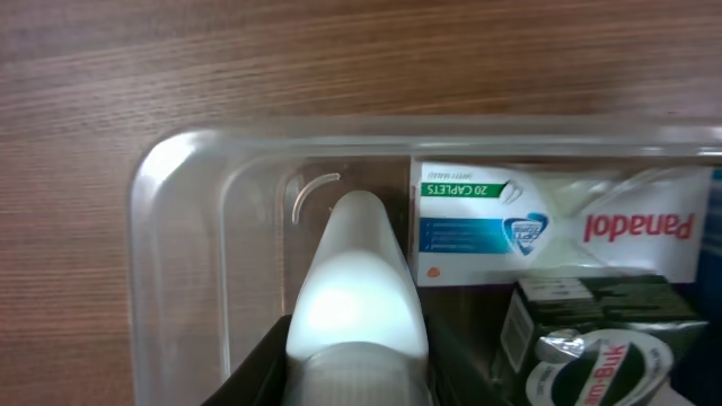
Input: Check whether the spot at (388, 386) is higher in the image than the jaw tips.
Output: no
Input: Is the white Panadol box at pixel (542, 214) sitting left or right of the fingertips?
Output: right
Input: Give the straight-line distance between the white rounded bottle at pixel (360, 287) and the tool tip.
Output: around 2.2 centimetres
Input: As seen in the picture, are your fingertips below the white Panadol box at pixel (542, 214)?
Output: yes
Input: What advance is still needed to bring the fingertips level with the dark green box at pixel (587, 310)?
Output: around 3.5 centimetres
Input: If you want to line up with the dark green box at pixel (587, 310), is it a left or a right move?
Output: right
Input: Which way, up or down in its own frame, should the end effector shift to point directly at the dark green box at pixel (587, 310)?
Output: down
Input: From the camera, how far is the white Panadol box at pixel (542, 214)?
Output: around 14.6 centimetres
